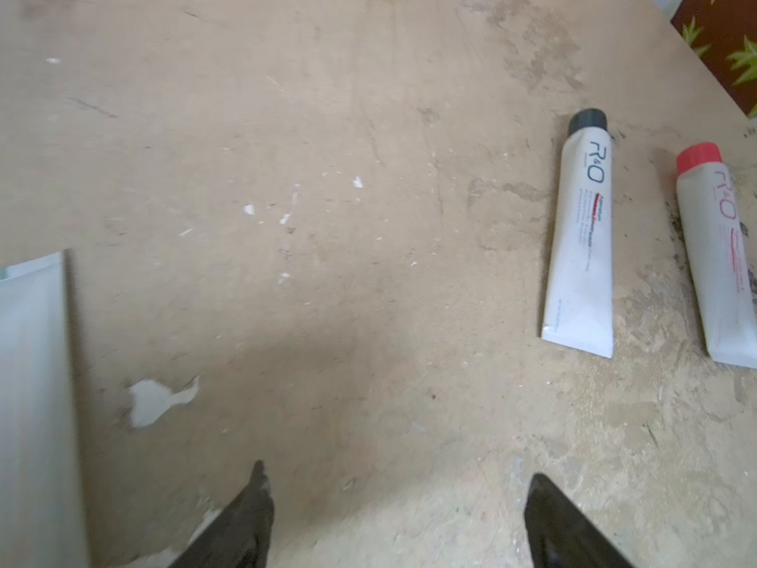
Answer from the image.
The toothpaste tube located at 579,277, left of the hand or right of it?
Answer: The toothpaste tube located at 579,277? right.
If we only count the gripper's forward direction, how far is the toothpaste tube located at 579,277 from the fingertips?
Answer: The toothpaste tube located at 579,277 is 14.4cm ahead.
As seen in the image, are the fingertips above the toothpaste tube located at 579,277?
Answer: No.
